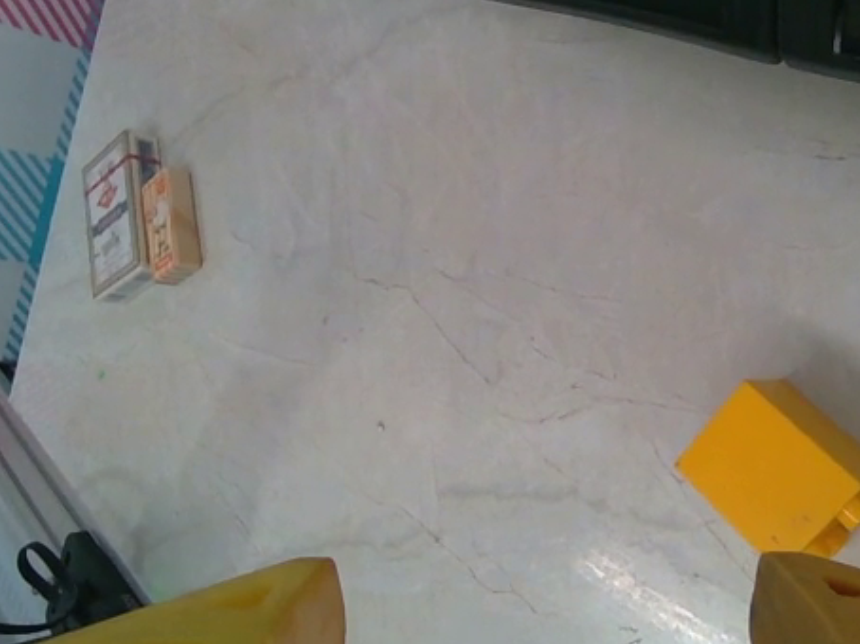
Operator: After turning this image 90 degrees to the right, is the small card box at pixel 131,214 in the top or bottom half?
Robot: Top
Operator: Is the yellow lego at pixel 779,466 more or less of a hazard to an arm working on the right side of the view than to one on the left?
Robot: More
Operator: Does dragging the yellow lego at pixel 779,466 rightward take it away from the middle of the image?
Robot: Yes
